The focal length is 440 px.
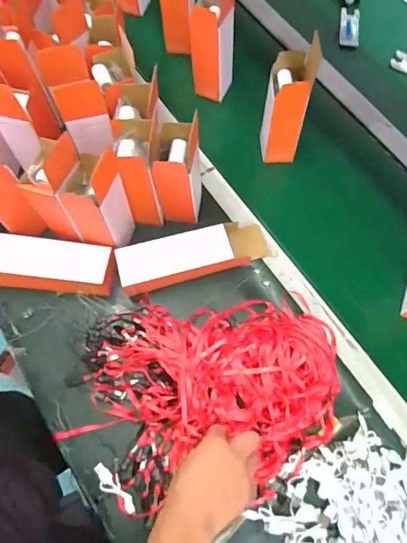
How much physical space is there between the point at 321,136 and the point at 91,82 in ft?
1.42

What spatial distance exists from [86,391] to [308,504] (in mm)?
351

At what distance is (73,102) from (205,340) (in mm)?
389

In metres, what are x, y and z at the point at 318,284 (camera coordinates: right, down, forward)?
(0.214, 0.021, 0.799)

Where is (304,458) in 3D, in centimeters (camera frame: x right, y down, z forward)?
(14.2, 25.9, 62.2)

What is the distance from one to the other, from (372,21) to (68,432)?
945mm

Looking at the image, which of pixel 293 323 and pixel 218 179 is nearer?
pixel 293 323

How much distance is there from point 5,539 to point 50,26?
707mm

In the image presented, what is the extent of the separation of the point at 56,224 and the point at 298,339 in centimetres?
41.7

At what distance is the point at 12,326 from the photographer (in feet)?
2.33

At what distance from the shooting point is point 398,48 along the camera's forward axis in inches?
33.40

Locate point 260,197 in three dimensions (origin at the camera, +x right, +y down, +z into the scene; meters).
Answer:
(0.114, -0.148, 0.848)

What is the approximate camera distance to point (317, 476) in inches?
24.16

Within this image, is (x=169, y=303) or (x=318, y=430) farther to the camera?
(x=169, y=303)

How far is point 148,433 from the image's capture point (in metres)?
0.65

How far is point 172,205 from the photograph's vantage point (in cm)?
71.3

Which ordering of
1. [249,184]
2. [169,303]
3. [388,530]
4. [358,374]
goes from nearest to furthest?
[388,530]
[358,374]
[169,303]
[249,184]

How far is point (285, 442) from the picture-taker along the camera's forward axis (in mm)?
623

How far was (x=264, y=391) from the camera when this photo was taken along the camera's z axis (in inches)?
24.89

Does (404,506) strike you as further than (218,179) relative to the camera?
No

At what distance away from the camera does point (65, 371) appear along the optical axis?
68.5cm

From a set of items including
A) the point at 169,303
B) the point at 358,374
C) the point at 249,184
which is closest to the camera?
the point at 358,374

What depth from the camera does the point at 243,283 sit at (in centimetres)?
72.6
